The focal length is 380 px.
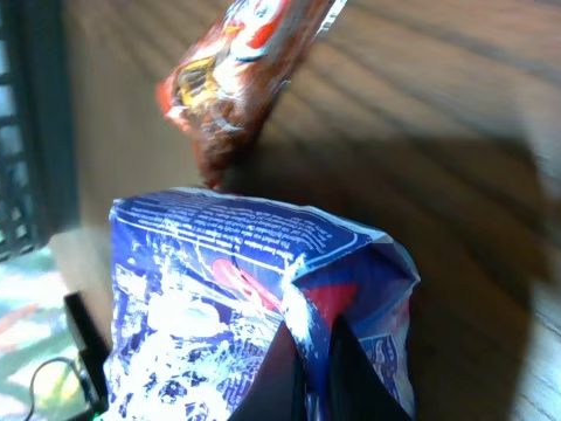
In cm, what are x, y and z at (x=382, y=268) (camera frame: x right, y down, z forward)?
(2.6, 1.4, 9.3)

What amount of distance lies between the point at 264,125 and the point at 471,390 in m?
0.112

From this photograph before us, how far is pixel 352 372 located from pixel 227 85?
86 millimetres

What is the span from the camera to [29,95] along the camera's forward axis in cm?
34.6

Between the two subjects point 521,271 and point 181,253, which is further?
point 181,253

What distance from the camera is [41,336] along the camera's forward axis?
1.018 m

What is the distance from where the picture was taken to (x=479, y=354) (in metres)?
0.098

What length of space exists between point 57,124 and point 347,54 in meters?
0.351

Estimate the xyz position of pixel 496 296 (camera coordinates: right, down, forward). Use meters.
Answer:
(0.054, 0.022, 0.091)

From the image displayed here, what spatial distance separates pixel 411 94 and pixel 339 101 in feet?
0.084

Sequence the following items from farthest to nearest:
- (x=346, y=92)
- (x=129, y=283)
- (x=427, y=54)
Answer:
(x=129, y=283) → (x=346, y=92) → (x=427, y=54)

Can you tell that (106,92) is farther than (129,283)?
Yes

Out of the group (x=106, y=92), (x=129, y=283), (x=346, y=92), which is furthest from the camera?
(x=106, y=92)

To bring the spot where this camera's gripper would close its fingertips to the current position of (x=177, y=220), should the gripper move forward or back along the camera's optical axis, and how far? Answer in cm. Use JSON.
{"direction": "forward", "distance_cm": 3.1}

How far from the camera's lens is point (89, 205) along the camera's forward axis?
15.77 inches

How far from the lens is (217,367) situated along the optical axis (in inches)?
4.80

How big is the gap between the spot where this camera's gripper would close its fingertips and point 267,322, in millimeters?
16

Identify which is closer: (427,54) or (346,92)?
(427,54)

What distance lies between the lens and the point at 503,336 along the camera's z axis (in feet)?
0.301

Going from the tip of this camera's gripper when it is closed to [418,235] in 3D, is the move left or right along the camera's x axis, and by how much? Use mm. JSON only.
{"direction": "right", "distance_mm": 33}

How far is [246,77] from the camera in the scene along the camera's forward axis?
0.111m

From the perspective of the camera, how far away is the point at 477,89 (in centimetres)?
8.5

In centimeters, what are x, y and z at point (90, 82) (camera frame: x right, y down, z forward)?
(-15.1, -10.2, 31.1)

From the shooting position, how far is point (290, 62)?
120mm

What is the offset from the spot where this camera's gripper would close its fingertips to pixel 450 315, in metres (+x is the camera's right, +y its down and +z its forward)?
(0.041, -0.005, 0.008)

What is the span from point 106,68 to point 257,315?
24.0 centimetres

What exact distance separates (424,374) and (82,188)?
39.7 cm
